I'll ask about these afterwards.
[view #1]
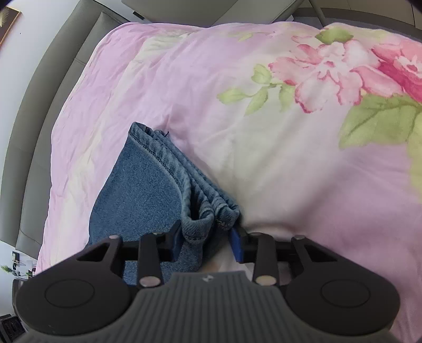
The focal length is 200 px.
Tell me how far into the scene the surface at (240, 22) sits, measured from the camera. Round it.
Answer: Approximately 53 centimeters.
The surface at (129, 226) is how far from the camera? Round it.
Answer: Approximately 17 centimeters.
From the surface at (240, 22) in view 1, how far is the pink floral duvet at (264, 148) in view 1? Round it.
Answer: Approximately 68 centimeters.
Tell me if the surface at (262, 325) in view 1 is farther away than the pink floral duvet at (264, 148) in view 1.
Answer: No.
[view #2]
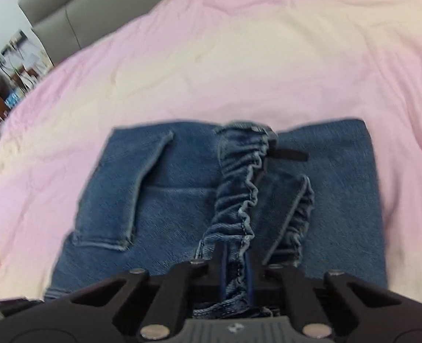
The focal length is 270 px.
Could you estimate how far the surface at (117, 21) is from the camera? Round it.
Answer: Approximately 102 centimeters.
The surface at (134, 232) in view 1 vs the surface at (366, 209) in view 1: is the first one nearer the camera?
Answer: No.
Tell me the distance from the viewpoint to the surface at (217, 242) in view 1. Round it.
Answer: Approximately 12 centimeters.
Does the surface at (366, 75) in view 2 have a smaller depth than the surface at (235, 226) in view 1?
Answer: No.
